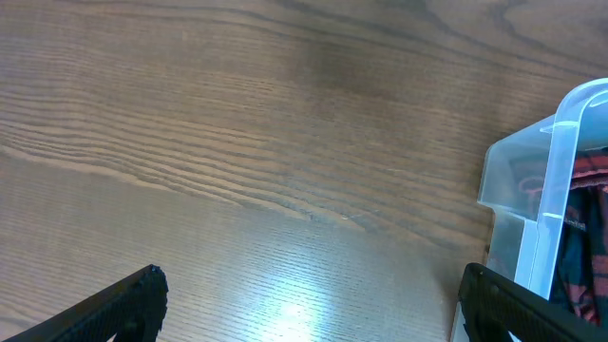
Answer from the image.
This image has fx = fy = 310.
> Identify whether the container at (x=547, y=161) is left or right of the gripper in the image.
Right
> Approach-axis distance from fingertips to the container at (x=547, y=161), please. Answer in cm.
11 cm
